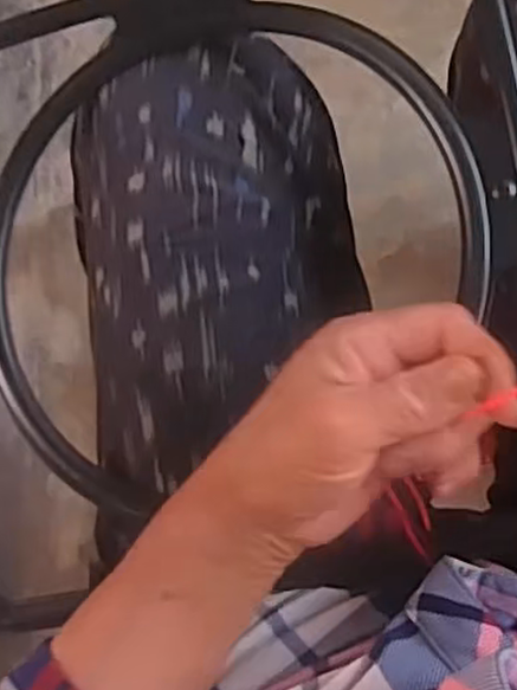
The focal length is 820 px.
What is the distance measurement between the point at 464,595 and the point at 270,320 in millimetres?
169

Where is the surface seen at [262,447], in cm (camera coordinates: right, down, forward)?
(0.2, 3.9, 30.9)

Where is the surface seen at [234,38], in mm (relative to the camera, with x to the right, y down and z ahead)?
(-12, -166, 459)

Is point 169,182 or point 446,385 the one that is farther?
point 169,182

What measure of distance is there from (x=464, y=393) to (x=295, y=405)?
0.203 ft

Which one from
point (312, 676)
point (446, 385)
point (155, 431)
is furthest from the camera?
point (155, 431)

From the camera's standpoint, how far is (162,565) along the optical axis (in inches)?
12.97

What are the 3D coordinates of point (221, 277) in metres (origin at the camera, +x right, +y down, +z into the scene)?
(-0.017, -0.033, 0.415)

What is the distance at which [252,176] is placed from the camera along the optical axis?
435 mm

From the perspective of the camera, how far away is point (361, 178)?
0.821m

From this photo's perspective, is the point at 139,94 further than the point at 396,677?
Yes

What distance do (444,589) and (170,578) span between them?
0.111m

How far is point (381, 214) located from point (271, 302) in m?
0.435

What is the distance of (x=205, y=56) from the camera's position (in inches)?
17.63

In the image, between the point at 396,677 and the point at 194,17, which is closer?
the point at 396,677

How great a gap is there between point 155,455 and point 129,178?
14.1 cm

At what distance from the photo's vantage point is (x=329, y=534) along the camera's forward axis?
34.4 centimetres

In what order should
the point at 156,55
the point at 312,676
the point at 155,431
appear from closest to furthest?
the point at 312,676, the point at 155,431, the point at 156,55

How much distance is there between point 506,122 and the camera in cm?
38.2

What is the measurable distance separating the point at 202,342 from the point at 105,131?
0.128 meters

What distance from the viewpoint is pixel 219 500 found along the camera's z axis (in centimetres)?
32.3

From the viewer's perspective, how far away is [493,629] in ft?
1.004

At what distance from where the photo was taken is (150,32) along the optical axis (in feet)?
1.473
